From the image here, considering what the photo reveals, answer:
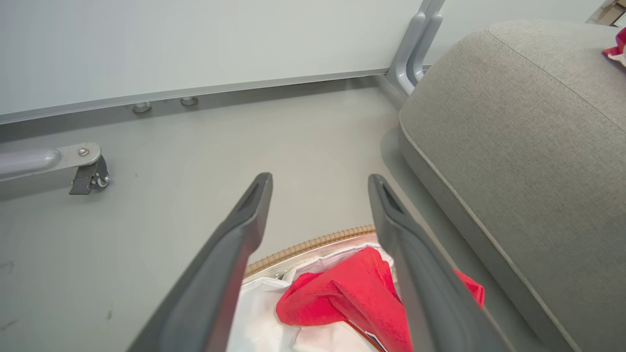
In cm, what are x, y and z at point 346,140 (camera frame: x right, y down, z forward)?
(8.3, -6.9, 59.9)

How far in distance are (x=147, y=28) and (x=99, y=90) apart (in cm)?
15.2

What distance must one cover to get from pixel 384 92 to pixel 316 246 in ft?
1.99

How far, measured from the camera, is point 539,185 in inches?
11.90

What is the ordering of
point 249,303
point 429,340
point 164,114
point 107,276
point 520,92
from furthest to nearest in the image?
point 164,114 → point 107,276 → point 520,92 → point 249,303 → point 429,340

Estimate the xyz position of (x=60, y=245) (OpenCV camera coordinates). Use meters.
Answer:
(-0.399, 0.123, 0.351)

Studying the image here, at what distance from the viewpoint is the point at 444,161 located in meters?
0.42

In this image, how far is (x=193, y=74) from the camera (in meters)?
0.47

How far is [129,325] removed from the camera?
31.7 cm

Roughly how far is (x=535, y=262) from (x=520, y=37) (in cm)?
32.4

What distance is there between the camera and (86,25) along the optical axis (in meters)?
0.33

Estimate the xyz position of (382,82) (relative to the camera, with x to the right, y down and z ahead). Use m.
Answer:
(0.223, -0.279, 0.779)

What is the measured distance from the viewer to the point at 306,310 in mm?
279

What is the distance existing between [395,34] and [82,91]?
683mm

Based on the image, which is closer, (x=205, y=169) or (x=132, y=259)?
(x=132, y=259)

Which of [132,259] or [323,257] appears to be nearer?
[323,257]

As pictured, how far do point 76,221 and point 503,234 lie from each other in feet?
2.26

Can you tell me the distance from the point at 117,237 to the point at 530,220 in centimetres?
62.5

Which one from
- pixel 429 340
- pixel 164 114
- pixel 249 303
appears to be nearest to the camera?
pixel 429 340

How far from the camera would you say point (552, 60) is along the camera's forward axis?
0.30 meters

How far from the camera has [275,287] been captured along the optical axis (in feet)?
0.95

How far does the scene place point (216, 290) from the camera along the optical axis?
0.06 m

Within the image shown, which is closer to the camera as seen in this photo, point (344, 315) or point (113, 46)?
point (344, 315)
